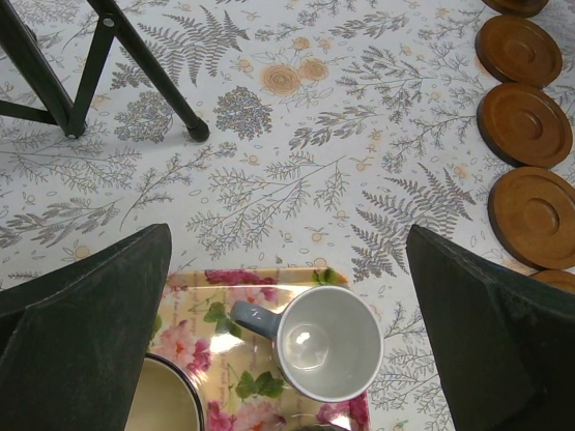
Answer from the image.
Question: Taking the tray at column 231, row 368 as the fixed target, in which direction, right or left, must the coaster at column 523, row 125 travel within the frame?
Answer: Left.

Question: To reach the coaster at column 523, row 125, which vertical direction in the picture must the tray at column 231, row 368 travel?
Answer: Up.

